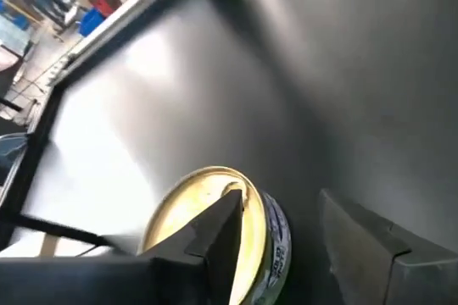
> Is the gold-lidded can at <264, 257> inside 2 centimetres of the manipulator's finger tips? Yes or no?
No
